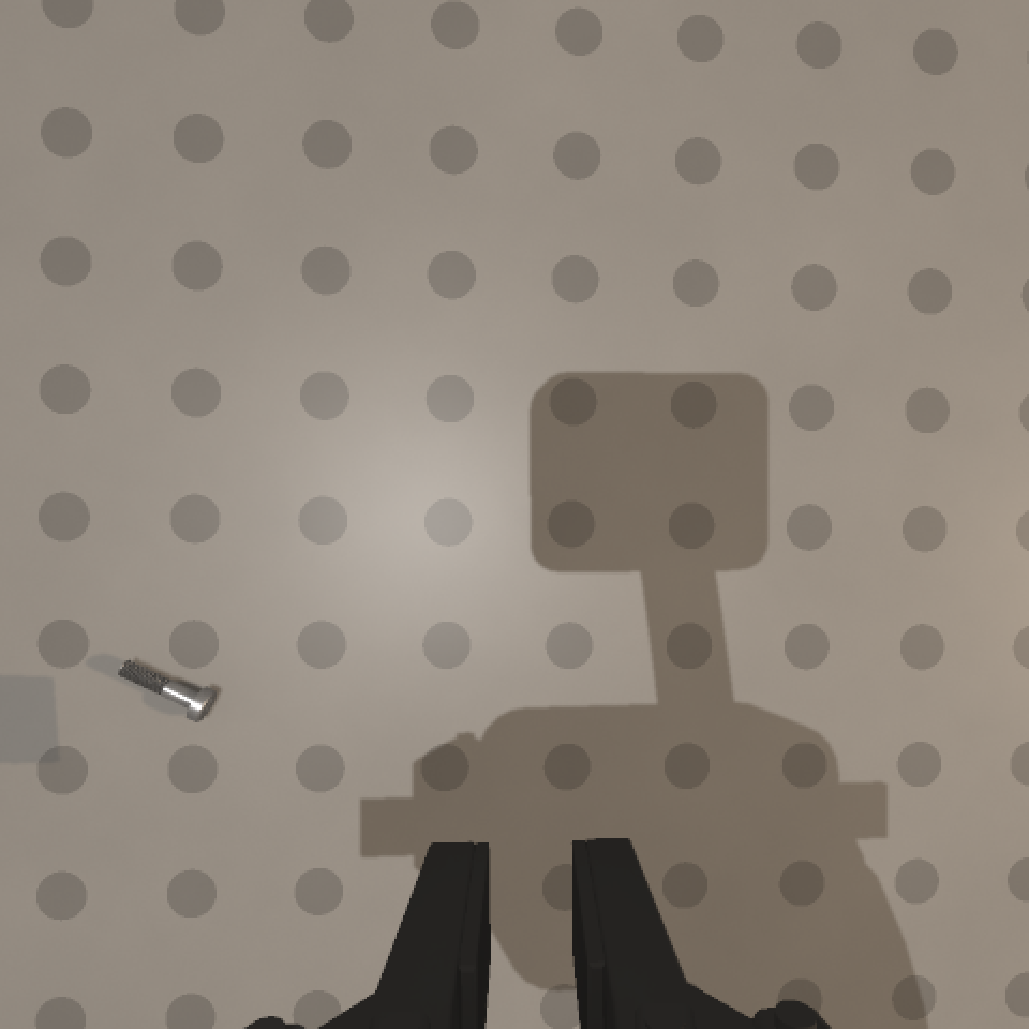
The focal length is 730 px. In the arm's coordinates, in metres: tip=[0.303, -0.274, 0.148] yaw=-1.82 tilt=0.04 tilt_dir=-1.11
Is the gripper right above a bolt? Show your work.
Bolt: at (170, 689)
Going straight down, the gripper lands at: (520, 746)
Gap right in the picture ≈ -0.097 m
Gap up in the picture ≈ 0.021 m
Picture right, in the arm's axes = (cos(yaw), sin(yaw)) = (cos(-1.82), sin(-1.82)) = (-0.247, -0.969)
Picture up, in the arm's axes = (-sin(yaw), cos(yaw)) = (0.969, -0.247)
Move = gap right · picture right + gap up · picture up = -0.097 · (-0.247, -0.969) + 0.021 · (0.969, -0.247) = (0.044, 0.089) m
New position = tip + move = (0.303, -0.274) + (0.044, 0.089) = (0.347, -0.185) m
Length of the move = √(0.044² + 0.089²) = 0.099 m
Lined up (within 0.02 m)? 0.099 ≥ 0.02, so no
